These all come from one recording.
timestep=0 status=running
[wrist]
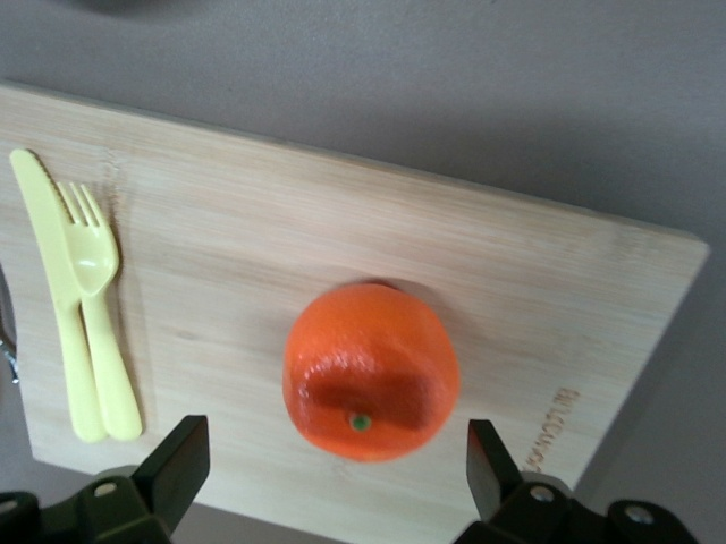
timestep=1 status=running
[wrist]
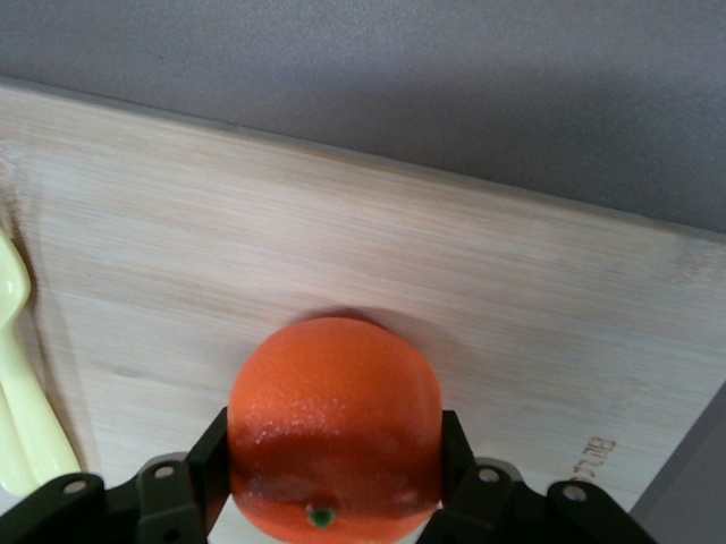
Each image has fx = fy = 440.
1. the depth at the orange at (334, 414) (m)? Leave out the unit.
0.121
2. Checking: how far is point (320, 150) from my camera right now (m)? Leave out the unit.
0.141
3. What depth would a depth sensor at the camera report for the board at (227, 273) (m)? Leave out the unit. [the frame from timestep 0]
0.215
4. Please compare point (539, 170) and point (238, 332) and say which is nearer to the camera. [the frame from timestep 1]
point (539, 170)
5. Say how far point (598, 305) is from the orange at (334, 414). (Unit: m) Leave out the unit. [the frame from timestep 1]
0.095
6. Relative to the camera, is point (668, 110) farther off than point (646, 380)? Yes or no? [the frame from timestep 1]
no
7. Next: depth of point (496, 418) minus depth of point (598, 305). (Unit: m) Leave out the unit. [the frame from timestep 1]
0.026
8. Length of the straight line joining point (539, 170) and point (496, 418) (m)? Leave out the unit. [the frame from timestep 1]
0.096
